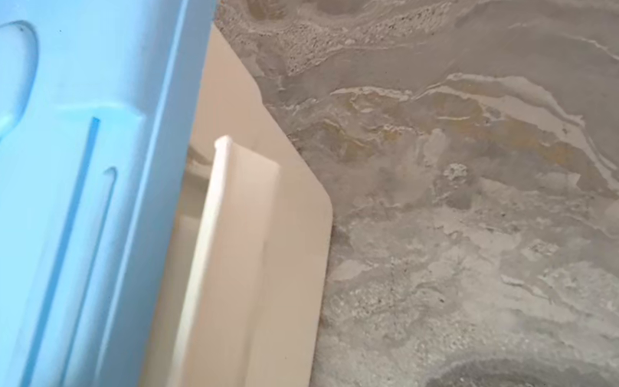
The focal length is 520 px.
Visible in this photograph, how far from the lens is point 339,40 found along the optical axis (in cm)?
30.8

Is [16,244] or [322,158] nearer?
[16,244]

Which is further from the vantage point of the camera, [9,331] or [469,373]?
[469,373]

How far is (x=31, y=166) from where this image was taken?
0.369 ft

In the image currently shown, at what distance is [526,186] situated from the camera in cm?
24.9

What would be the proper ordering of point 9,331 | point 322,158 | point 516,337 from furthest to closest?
point 322,158 > point 516,337 > point 9,331

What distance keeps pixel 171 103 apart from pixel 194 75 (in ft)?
0.033

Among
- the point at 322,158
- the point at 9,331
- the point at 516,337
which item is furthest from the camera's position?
the point at 322,158

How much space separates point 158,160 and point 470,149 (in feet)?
0.618

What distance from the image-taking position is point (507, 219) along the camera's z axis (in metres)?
0.247

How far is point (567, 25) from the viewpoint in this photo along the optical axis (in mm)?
264

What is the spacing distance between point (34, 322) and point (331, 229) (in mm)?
182

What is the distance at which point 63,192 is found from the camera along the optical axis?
0.337 feet

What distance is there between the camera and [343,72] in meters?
0.300

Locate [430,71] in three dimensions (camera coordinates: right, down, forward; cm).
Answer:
(5.6, -5.8, 28.1)

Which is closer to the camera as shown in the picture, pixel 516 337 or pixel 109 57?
pixel 109 57

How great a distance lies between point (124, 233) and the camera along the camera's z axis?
0.095 m

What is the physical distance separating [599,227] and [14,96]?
21.8 centimetres

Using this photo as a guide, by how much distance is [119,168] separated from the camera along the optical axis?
0.100 metres

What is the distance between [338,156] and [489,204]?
0.072 m

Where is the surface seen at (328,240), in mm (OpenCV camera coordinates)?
(6, 21, 261)

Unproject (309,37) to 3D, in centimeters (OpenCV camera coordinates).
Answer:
(-0.3, -8.9, 31.7)
